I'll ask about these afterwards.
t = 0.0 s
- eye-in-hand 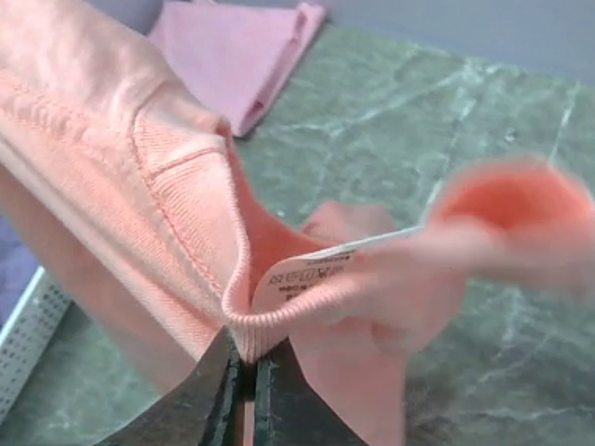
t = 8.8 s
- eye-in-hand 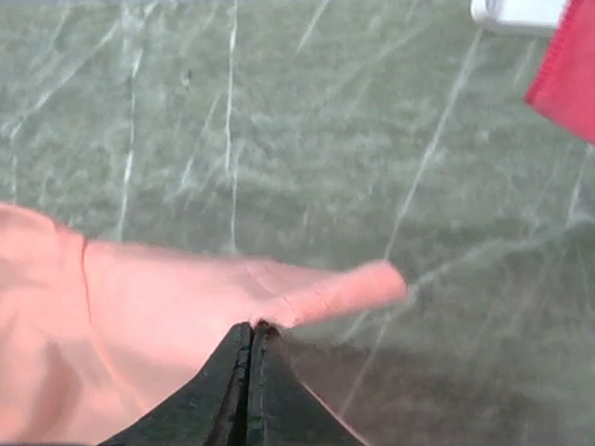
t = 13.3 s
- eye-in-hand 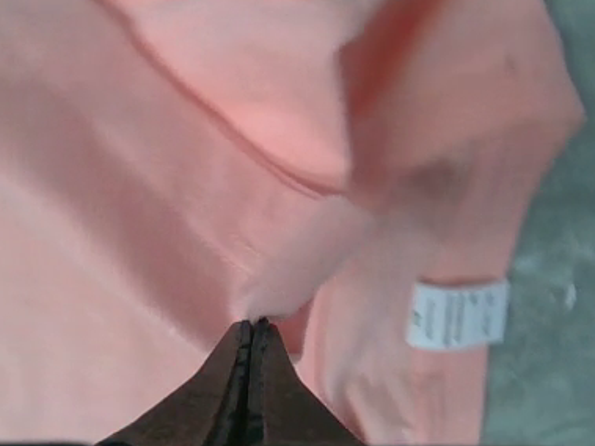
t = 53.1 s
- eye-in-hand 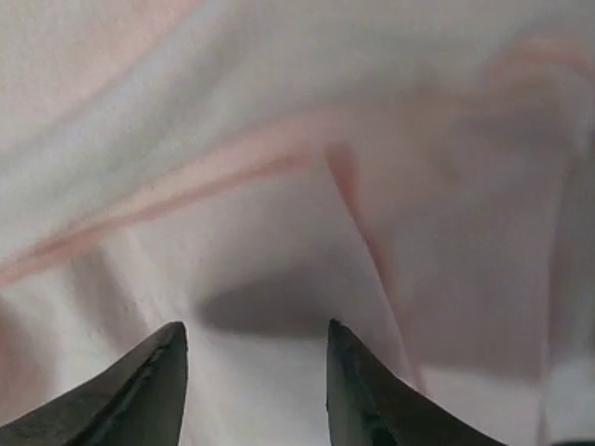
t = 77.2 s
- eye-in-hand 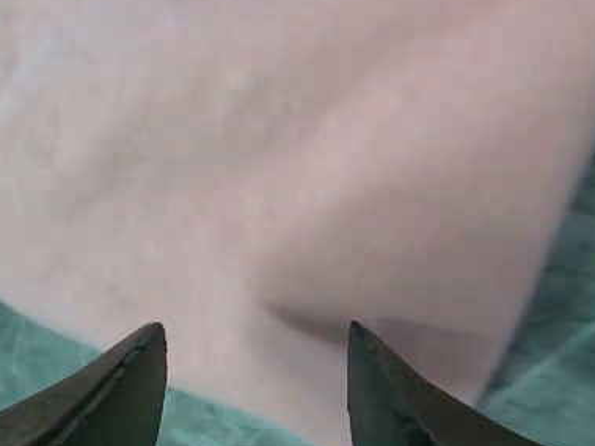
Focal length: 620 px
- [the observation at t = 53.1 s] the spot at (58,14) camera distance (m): 0.139
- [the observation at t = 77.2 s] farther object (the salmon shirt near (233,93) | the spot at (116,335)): spot at (116,335)
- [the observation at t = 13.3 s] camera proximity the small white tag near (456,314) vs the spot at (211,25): spot at (211,25)
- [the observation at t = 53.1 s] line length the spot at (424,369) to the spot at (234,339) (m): 0.051
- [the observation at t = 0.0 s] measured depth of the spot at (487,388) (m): 0.522
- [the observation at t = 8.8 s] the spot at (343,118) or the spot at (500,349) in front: spot at (500,349)
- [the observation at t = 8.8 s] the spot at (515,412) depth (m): 0.438
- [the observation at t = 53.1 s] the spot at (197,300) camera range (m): 0.162
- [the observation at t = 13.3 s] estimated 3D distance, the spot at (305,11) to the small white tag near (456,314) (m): 0.117
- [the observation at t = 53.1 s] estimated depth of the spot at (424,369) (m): 0.159
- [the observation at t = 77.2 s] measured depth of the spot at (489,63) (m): 0.125
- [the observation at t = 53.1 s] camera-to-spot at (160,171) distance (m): 0.149
